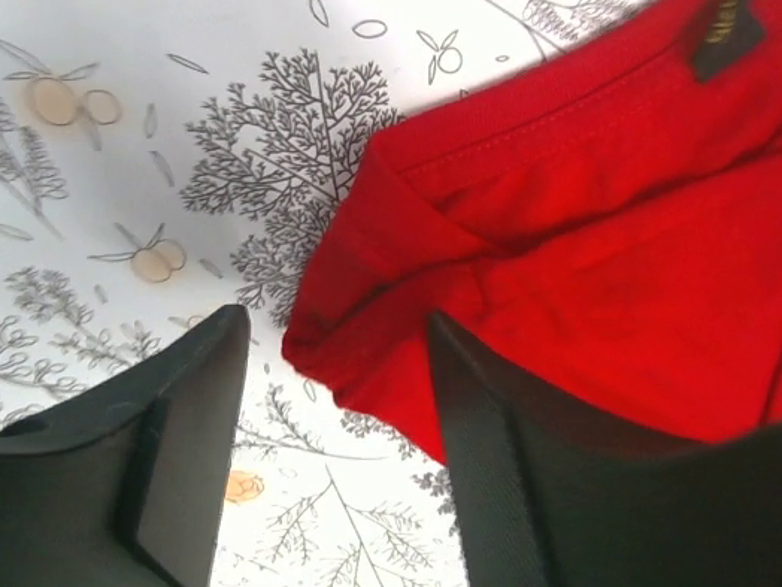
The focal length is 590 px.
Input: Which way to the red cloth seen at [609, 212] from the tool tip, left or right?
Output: Right
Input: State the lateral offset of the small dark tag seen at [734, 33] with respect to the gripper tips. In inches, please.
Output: 3.5 inches to the right
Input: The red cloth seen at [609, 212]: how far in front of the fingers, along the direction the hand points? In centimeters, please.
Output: 2.5 centimeters
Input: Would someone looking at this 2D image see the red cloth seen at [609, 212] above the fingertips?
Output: Yes
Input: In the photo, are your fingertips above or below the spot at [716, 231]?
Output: Below
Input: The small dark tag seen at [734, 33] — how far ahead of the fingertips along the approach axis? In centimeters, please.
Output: 3.7 centimeters
